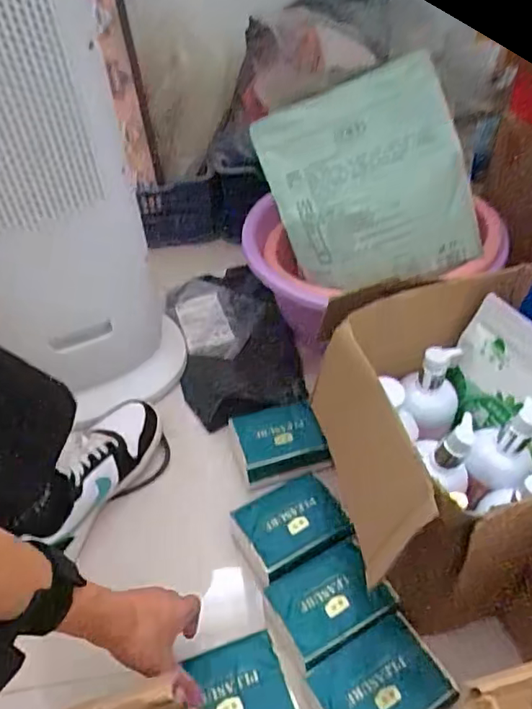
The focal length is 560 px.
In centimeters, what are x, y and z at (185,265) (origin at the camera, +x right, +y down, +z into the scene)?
(-15.1, -16.7, 105.5)

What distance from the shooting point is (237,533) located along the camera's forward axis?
618mm

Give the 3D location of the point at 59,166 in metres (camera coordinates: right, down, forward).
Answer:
(-0.218, -0.198, 0.591)

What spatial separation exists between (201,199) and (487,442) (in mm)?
660

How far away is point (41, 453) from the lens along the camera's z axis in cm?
55.6

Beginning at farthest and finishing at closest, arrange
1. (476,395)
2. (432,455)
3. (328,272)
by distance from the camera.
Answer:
(328,272)
(476,395)
(432,455)

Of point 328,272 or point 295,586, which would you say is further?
point 328,272

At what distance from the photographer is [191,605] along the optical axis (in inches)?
20.36

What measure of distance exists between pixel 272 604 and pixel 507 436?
11.42 inches

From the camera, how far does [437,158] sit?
650 millimetres

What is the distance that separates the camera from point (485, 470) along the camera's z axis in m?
0.579

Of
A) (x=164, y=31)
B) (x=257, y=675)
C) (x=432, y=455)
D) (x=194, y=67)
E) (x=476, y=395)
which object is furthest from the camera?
(x=194, y=67)

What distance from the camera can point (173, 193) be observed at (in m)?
1.009

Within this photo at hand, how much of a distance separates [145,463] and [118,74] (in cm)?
63.4

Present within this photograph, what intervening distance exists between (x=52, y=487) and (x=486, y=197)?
743 millimetres

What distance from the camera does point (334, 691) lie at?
0.506 m

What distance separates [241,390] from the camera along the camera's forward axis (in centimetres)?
78.9

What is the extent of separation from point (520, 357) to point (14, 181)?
1.862 feet

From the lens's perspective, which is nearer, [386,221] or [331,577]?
[331,577]

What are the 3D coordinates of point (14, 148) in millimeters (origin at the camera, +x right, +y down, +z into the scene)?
(-250, -206, 559)

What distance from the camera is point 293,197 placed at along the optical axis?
2.432 ft

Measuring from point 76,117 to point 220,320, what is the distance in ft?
1.372

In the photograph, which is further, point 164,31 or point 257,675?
point 164,31
